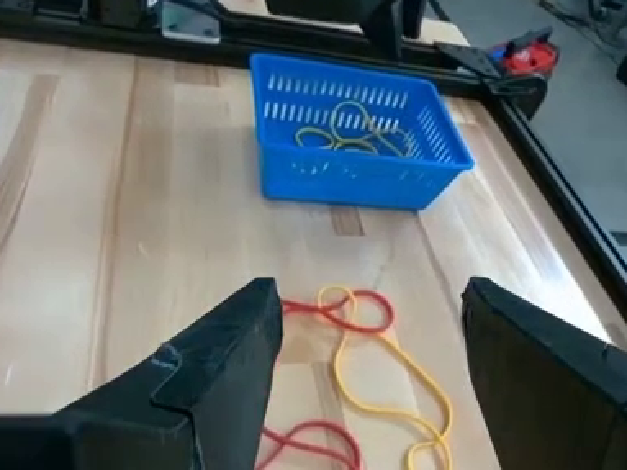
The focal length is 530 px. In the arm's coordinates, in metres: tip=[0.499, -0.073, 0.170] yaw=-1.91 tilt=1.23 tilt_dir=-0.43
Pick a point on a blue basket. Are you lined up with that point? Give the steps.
Blue basket: at (308, 174)
Going straight down, the gripper lands: below the image
Gap right in the image: about 0.008 m
Gap up in the image: about 0.218 m
Image right, in the arm's axes = (cos(yaw), sin(yaw)) = (cos(-1.91), sin(-1.91)) = (-0.333, -0.943)
Image up, in the arm's axes = (-sin(yaw), cos(yaw)) = (0.943, -0.333)
Move = gap right * image right + gap up * image up = 0.008 * (-0.333, -0.943) + 0.218 * (0.943, -0.333) = (0.203, -0.080) m
New position = tip + move = (0.499, -0.073) + (0.203, -0.080) = (0.702, -0.153) m
Length of the move = sqrt(0.203^2 + (-0.080)^2) = 0.218 m
Lined up (within 0.02 m)? 0.218 >= 0.02, so no
